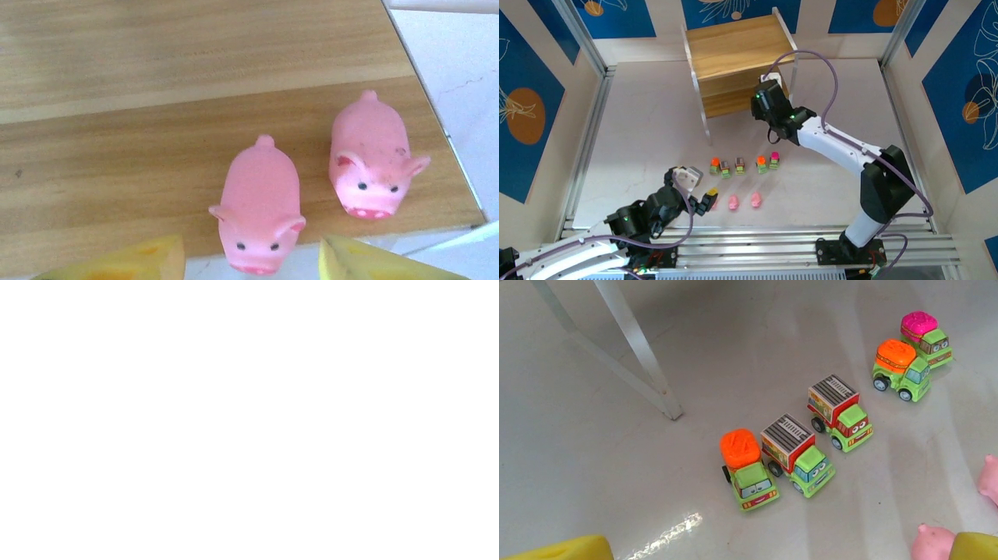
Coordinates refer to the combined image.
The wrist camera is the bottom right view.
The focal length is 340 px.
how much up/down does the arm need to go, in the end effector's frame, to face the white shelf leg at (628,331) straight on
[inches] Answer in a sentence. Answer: In the eye-in-hand camera, the up/down gap between the gripper's aim and the white shelf leg at (628,331) is 1.2 inches up.
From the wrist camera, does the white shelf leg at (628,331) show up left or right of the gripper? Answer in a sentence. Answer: With the gripper as reference, the white shelf leg at (628,331) sits to the left.
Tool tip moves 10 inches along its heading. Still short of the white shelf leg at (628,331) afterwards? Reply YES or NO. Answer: NO
